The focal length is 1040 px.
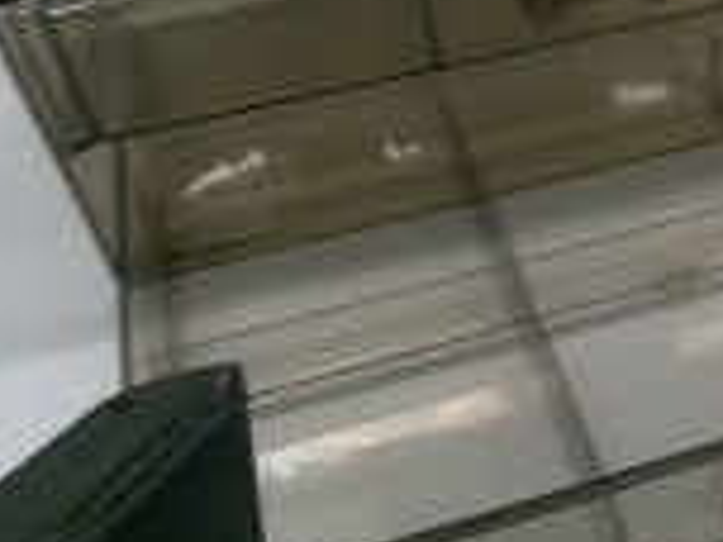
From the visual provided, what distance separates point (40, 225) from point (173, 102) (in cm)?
7.1

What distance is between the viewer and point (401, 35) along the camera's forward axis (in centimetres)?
22.9

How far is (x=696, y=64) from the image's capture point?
242 mm

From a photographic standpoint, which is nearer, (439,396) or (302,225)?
(439,396)

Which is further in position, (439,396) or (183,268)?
(183,268)

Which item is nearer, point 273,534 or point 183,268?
point 273,534

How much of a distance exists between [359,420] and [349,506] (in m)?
0.021

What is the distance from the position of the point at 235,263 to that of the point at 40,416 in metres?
0.054

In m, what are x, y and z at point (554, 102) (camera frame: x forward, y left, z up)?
(0.244, -0.046, 0.040)

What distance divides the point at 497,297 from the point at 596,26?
0.214ft

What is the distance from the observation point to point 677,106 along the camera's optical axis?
249 mm

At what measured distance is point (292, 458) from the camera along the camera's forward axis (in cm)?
20.9

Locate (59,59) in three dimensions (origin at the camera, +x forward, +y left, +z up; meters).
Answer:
(0.223, 0.056, 0.041)

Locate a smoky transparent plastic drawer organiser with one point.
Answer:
[506, 35]

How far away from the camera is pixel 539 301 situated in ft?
0.746

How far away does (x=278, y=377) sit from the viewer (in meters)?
0.227

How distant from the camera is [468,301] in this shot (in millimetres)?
232

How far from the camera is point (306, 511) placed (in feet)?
0.651
